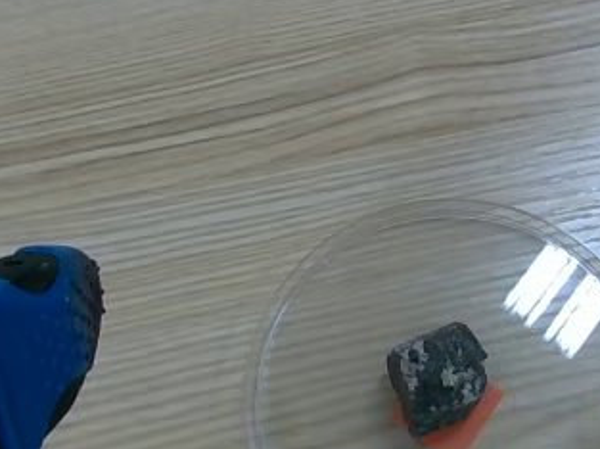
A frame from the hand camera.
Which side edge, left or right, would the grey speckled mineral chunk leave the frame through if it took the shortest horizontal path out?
right
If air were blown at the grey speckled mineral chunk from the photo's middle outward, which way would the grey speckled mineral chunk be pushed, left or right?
right
